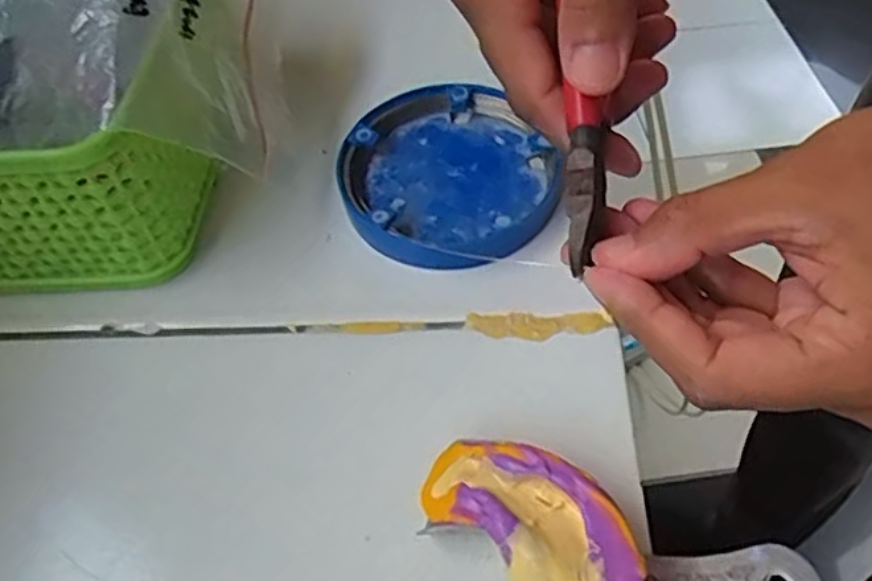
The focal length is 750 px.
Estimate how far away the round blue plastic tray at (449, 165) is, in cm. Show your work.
Endpoints: (336, 175), (562, 175)
True span ~ 8.1 cm
Span in pixels = 562 - 336 = 226 px
Depth = focal length * true span / span in pixels = 750 * 8.1 / 226 = 26.9 cm
